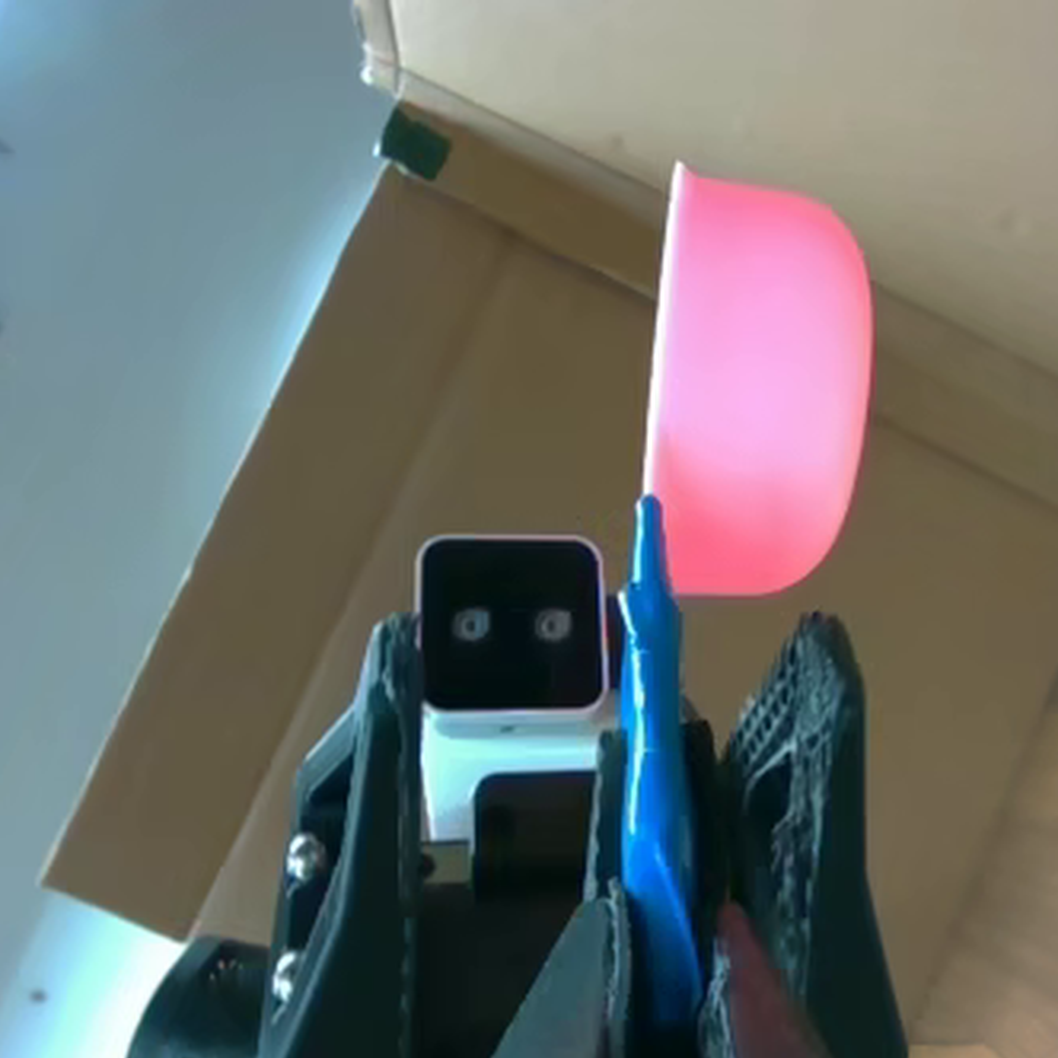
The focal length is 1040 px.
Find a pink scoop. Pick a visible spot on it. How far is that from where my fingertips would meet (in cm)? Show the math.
Where the fingertips would meet: pixel (665, 951), depth ≈ 9.5 cm
Pink scoop: pixel (760, 364), depth ≈ 14.7 cm
Ahead = object depth - fingertip depth = 14.7 - 9.5 = 5.2 cm
Right of the fingertips ≈ 1.3 cm
Down from the fingertips ≈ -6.4 cm
Total distance = √(ahead² + right² + down²) = √(5.2² + 1.3² + (-6.4)²) = 8.3 cm
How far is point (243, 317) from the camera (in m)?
2.210
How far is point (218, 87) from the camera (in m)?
2.226
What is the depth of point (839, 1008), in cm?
15.9
